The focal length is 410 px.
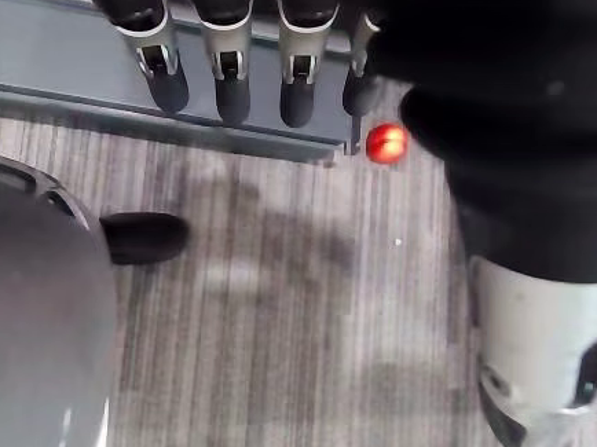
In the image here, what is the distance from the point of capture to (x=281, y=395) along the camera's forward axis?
0.602 meters

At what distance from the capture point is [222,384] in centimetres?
58.0

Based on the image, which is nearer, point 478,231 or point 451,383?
point 478,231

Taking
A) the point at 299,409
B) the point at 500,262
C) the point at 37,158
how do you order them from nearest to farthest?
the point at 500,262 < the point at 37,158 < the point at 299,409

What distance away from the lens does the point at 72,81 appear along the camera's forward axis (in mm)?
416

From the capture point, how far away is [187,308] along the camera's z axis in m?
0.573

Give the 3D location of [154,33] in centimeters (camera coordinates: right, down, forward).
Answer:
(-4.2, -5.6, 12.0)

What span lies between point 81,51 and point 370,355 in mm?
548

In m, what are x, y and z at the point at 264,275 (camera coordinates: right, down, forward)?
(-0.049, 0.075, 0.606)

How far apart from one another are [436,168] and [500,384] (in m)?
0.614

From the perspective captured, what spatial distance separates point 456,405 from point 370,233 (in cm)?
30.3

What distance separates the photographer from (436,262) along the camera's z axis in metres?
0.683

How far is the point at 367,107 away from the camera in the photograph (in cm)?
17.1

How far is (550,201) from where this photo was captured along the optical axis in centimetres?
7.5

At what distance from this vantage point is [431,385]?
0.667 metres

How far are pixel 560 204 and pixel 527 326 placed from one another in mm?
39

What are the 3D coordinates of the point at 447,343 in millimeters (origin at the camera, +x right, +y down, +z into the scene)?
(236, 188, 680)

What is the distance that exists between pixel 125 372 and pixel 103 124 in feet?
1.058

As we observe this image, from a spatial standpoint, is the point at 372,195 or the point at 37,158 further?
the point at 372,195

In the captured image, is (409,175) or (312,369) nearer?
(312,369)

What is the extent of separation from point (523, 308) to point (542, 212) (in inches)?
1.20

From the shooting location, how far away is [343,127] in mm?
501

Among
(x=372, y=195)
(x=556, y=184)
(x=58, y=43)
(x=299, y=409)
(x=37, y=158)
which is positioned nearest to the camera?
(x=556, y=184)
